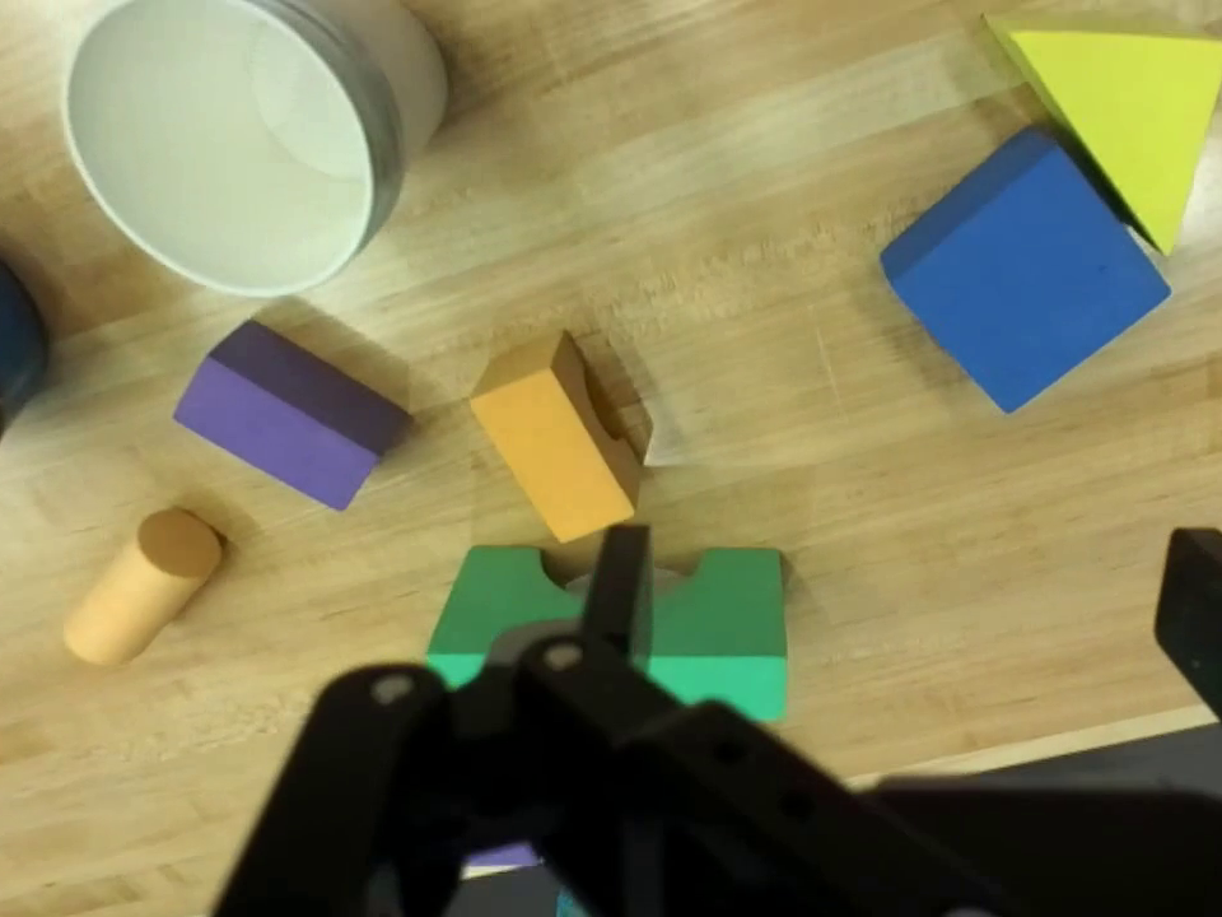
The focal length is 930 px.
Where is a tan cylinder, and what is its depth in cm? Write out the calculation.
Pixel: (143, 587)
Endpoints: (88, 663), (201, 518)
Size in pixels = √((201 - 88)² + (663 - 518)²) = 184 px
Actual size ≈ 8.6 cm
Distance from the camera = focal length · actual size / size in pixels = 930 · 8.6 / 184 = 43.5 cm
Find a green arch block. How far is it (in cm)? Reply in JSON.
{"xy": [716, 624], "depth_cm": 40.8}
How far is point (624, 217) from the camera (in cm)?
37.0
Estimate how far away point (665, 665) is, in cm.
39.2
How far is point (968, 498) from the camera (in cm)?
43.8
